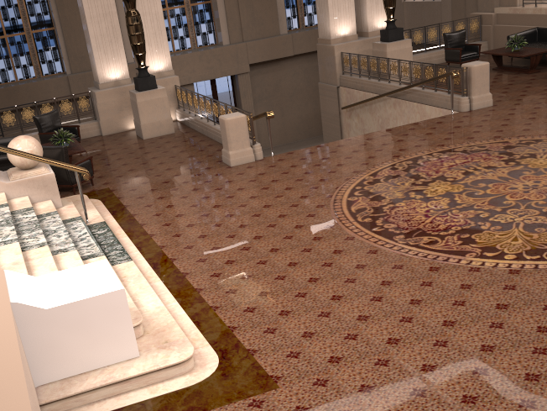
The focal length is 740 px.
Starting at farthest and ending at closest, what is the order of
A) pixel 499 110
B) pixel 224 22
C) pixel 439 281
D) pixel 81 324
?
pixel 224 22 → pixel 499 110 → pixel 439 281 → pixel 81 324

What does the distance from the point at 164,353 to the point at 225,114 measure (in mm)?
7106

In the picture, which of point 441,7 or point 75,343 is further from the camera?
point 441,7

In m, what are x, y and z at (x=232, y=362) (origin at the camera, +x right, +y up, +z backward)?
(-0.36, -1.37, -6.38)

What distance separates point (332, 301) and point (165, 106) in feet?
31.2

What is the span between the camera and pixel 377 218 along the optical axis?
943 centimetres

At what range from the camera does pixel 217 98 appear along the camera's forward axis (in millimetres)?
25124

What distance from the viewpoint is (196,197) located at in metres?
11.3

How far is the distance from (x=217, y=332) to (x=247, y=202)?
400cm

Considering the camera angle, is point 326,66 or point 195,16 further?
point 195,16

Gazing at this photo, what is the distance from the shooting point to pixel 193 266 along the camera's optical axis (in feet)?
28.4

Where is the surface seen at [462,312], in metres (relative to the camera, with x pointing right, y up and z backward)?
(1.73, -0.98, -6.78)

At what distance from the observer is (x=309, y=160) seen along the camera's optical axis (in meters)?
12.5

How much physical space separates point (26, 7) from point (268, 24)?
25.1 ft

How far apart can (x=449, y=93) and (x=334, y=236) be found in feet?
22.4

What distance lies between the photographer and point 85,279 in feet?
21.2

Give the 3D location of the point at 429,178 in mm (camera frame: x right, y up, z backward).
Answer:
(2218, 366, -10744)

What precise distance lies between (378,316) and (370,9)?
1344 centimetres

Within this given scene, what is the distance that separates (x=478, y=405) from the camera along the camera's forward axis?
5.37 m

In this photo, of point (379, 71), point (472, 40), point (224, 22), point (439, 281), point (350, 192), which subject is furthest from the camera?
point (224, 22)

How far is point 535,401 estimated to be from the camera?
534cm

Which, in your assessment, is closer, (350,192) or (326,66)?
(350,192)

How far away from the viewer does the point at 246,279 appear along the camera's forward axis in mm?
8095
